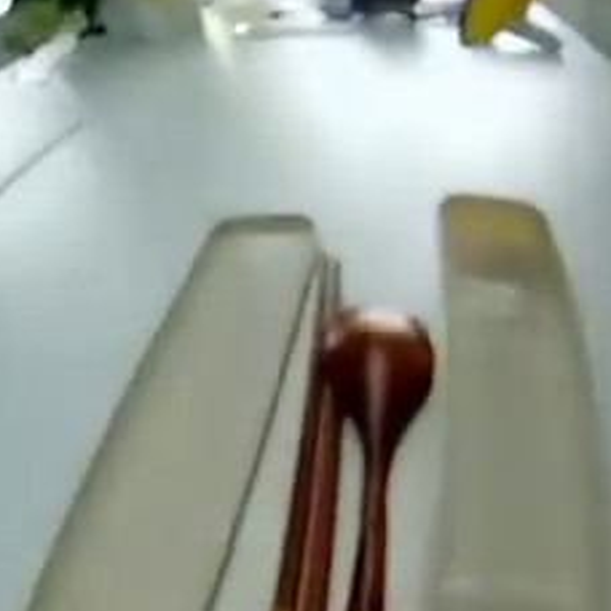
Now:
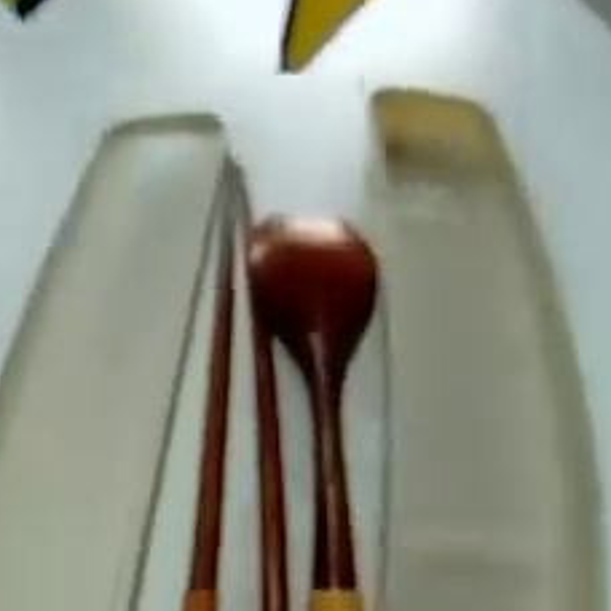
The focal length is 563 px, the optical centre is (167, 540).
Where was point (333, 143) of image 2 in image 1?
[411, 240]
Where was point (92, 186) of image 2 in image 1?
[197, 274]
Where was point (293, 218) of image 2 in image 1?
[366, 310]
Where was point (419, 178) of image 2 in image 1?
[477, 274]
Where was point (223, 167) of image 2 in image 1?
[314, 260]
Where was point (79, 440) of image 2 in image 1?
[172, 486]
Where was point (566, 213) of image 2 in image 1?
out of view
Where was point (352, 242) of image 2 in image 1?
[415, 333]
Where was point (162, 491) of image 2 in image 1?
[239, 532]
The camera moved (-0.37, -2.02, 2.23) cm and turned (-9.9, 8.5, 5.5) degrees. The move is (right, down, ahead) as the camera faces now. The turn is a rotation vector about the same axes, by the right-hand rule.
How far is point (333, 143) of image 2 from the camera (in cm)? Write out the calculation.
In image 1: (411, 240)
Lens distortion: too large to triangulate
Estimated depth ≈ 18.0 cm
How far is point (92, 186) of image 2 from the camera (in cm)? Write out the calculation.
In image 1: (197, 274)
Lens distortion: too large to triangulate
Estimated depth ≈ 19.4 cm
